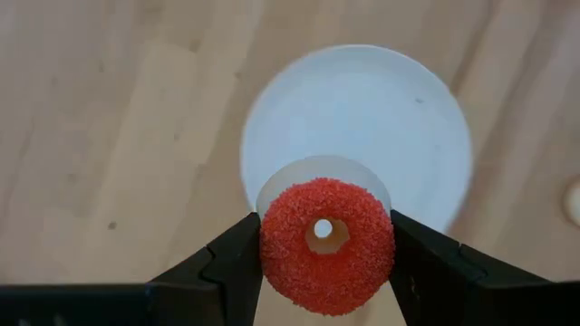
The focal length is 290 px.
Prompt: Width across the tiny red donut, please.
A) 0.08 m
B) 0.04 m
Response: B) 0.04 m

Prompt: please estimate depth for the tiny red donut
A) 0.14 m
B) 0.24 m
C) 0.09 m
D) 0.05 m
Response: C) 0.09 m

